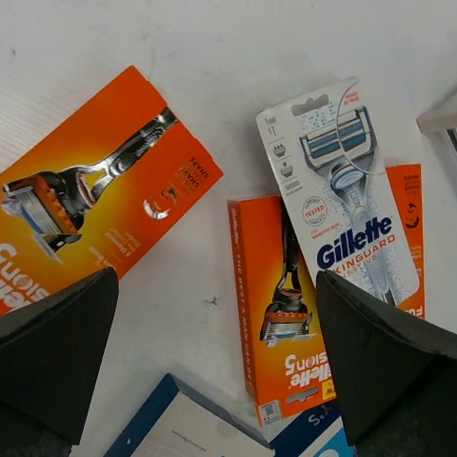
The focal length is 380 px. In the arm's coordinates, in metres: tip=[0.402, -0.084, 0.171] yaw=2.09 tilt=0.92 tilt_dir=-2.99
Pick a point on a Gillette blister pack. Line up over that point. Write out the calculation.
Gillette blister pack: at (83, 205)
Going straight down, the gripper lands at: (149, 248)
Gap right in the picture: about -0.045 m
Gap up in the picture: about 0.029 m
Picture right, in the arm's axes = (cos(yaw), sin(yaw)) = (cos(2.09), sin(2.09)) = (-0.496, 0.868)
Picture up, in the arm's axes = (-sin(yaw), cos(yaw)) = (-0.868, -0.496)
Move = gap right * picture right + gap up * picture up = -0.045 * (-0.496, 0.868) + 0.029 * (-0.868, -0.496) = (-0.003, -0.053) m
New position = tip + move = (0.402, -0.084) + (-0.003, -0.053) = (0.399, -0.137) m
Length of the move = sqrt((-0.003)^2 + (-0.053)^2) = 0.053 m
Lined up before the move (within 0.02 m)? 0.053 >= 0.02, so no
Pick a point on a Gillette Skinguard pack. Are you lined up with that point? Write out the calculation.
Gillette Skinguard pack: at (320, 138)
Going straight down, the gripper lands at: (149, 248)
Gap right in the picture: about 0.128 m
Gap up in the picture: about 0.083 m
Picture right, in the arm's axes = (cos(yaw), sin(yaw)) = (cos(2.09), sin(2.09)) = (-0.496, 0.868)
Picture up, in the arm's axes = (-sin(yaw), cos(yaw)) = (-0.868, -0.496)
Move = gap right * picture right + gap up * picture up = 0.128 * (-0.496, 0.868) + 0.083 * (-0.868, -0.496) = (-0.136, 0.070) m
New position = tip + move = (0.402, -0.084) + (-0.136, 0.070) = (0.266, -0.014) m
Length of the move = sqrt((-0.136)^2 + 0.070^2) = 0.153 m
Lined up (within 0.02 m)? 0.153 >= 0.02, so no
